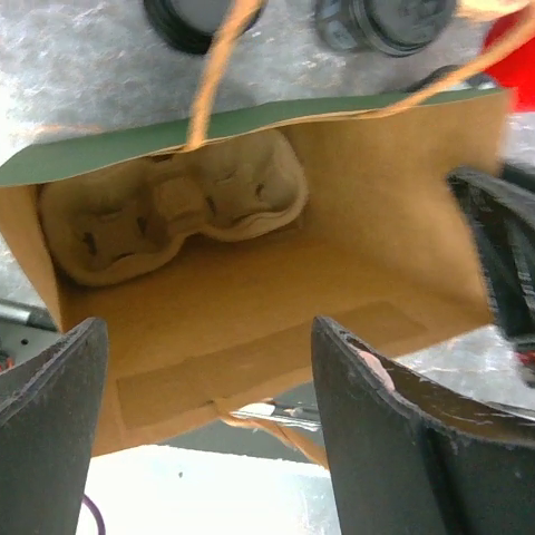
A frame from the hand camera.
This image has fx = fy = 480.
For the fingertips to be even with the bag at pixel 368,262, the arm must advance 13.4 cm.
Measured left/right from the fingertips, the bag at pixel 368,262 sits 10.9 cm to the right.
